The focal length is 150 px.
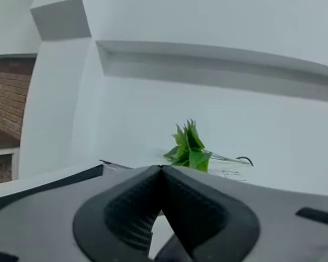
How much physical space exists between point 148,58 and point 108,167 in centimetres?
64.2

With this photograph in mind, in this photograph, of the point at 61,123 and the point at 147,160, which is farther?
the point at 61,123

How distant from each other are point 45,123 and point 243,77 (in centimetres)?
106.0

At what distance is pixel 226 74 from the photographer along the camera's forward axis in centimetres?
72.7

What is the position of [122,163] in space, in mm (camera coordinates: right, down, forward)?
(-96, 79, 362)

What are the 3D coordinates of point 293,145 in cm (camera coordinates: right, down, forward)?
(70.1, 11.2, 70.5)

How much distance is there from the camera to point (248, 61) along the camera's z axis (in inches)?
26.49

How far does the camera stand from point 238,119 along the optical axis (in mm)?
736

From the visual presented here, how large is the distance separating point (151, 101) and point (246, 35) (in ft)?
1.865

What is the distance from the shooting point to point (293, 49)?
0.525m

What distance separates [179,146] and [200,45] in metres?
0.470

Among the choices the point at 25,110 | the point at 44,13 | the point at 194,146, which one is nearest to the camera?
the point at 194,146

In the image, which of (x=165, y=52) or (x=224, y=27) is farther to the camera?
(x=165, y=52)

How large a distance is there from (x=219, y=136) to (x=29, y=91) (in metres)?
1.075

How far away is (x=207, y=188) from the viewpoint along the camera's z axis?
0.084m

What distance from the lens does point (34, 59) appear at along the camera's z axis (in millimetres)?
896

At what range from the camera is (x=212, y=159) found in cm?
45.5

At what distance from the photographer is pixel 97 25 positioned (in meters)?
0.619

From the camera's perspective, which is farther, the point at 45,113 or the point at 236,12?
the point at 45,113

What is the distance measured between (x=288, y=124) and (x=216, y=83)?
1.530ft

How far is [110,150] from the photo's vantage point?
823mm

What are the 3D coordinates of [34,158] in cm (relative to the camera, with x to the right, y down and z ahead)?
(-67.9, 18.1, 68.8)

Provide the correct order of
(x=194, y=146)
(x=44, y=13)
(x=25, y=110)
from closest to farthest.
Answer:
1. (x=194, y=146)
2. (x=44, y=13)
3. (x=25, y=110)
